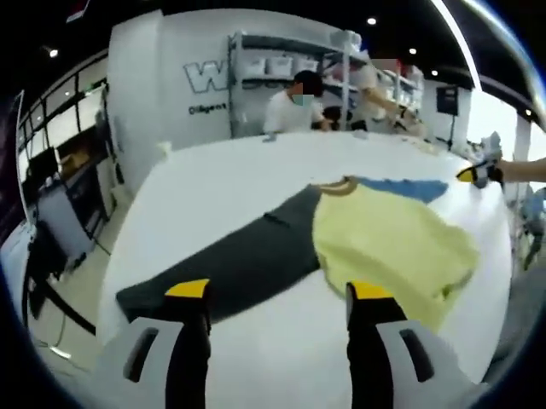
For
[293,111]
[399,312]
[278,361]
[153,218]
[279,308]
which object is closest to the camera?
[399,312]

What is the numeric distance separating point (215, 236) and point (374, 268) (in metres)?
0.278

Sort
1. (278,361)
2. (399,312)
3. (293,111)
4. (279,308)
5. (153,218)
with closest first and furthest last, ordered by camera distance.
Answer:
(399,312) < (278,361) < (279,308) < (153,218) < (293,111)

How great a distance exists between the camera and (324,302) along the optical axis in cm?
21.0

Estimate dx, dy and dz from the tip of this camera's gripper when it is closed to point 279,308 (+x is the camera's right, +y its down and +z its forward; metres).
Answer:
(0.005, 0.080, 0.082)

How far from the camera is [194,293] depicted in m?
0.086

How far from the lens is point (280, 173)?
0.551 m

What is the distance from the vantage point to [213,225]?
13.53 inches

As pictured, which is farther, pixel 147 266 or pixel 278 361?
pixel 147 266

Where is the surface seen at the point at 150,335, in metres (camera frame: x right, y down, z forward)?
(-0.052, 0.053, 0.046)

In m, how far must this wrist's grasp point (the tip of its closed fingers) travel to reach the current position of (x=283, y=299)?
0.118

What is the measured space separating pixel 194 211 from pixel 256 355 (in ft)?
1.058

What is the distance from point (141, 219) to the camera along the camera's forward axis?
13.88 inches

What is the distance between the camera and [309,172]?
55.6 cm

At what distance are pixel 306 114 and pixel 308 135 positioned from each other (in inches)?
7.44

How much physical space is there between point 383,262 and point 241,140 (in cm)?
91.7

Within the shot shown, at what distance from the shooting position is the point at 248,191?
456mm

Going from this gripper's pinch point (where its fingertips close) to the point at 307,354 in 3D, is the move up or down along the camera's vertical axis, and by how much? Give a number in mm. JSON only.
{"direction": "down", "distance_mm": 117}

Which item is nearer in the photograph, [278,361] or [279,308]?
[278,361]

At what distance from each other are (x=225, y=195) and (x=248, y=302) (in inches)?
11.42

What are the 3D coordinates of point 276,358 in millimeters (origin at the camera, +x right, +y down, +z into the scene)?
(0, 169, 148)

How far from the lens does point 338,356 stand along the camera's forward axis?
0.472 ft

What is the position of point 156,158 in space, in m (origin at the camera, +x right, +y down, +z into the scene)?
(-1.560, -0.607, 1.917)

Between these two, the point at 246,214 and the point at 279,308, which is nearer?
the point at 279,308

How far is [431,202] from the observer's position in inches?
16.16

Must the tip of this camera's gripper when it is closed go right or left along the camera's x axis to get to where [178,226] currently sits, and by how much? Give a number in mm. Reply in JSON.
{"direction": "left", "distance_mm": 203}

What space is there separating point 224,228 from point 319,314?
0.229m
